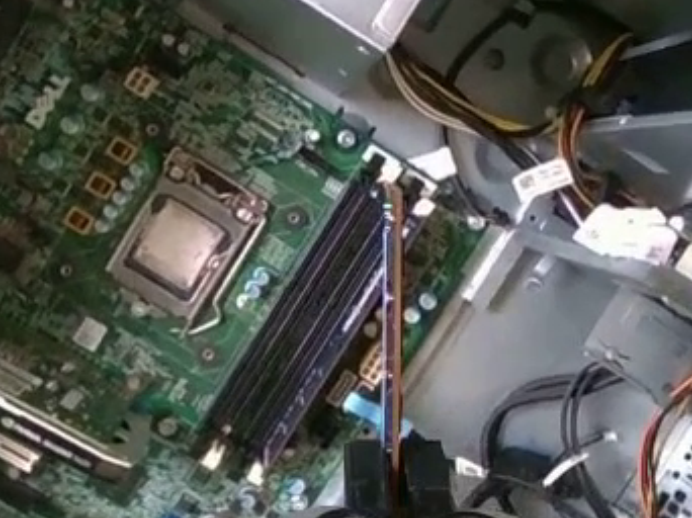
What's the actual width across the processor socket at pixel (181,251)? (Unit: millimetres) Approx. 50 mm
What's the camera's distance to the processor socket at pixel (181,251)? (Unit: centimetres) Approx. 36.1 cm
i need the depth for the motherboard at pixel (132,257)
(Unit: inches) Approx. 14.2 in
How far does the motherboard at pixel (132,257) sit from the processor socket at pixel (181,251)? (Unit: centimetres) Approx. 2.2 cm
